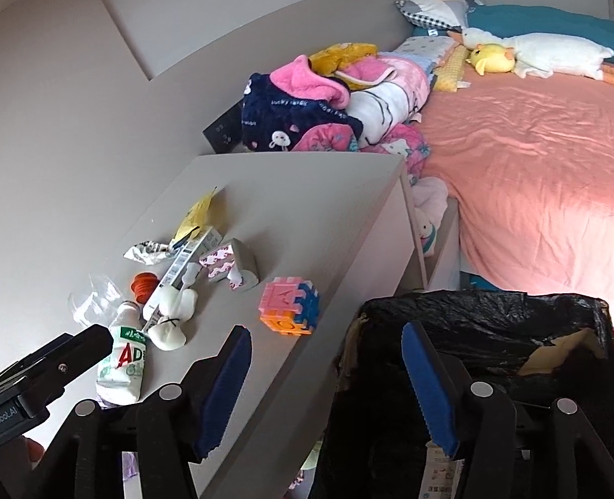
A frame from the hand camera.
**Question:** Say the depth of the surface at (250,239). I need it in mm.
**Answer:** I'd say 388 mm.

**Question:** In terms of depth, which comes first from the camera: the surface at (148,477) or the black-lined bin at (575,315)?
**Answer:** The surface at (148,477), I think.

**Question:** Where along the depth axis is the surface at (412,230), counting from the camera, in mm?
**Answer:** Around 468 mm.

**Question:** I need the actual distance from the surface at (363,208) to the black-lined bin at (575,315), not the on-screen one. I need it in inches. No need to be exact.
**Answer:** Approximately 11 in.

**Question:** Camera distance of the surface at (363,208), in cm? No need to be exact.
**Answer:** I'd estimate 35 cm.

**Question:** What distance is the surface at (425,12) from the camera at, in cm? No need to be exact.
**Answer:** 121 cm.

